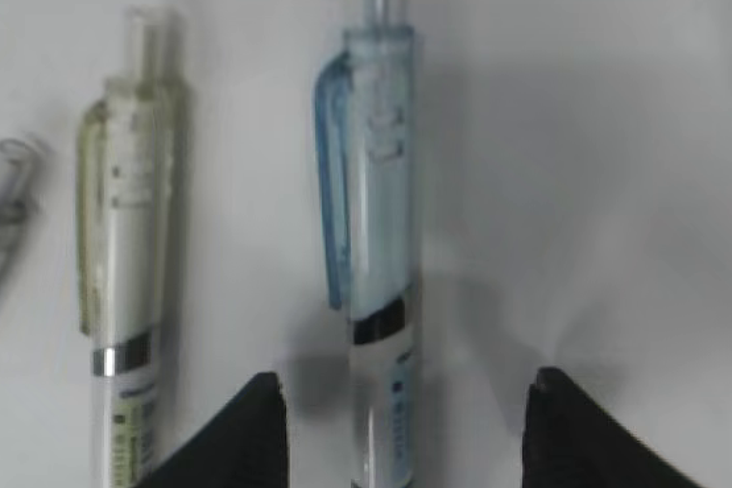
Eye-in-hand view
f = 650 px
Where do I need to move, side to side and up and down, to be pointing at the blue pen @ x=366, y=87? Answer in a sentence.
I'd say 5 mm left and 55 mm up.
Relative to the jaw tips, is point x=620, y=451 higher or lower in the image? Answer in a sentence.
Point x=620, y=451 is lower in the image.
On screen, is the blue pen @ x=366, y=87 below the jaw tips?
No.
